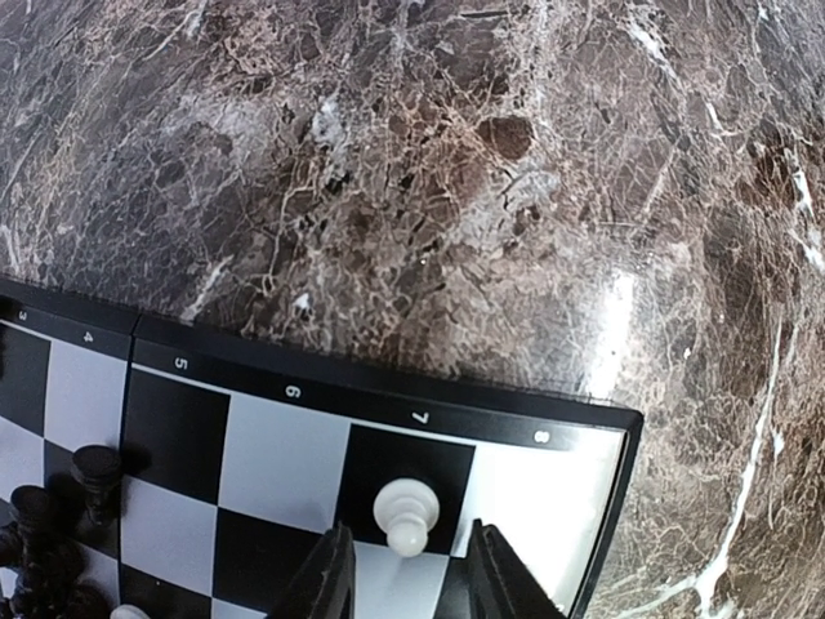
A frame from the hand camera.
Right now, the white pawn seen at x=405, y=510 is 0.01 metres from the gripper tips.
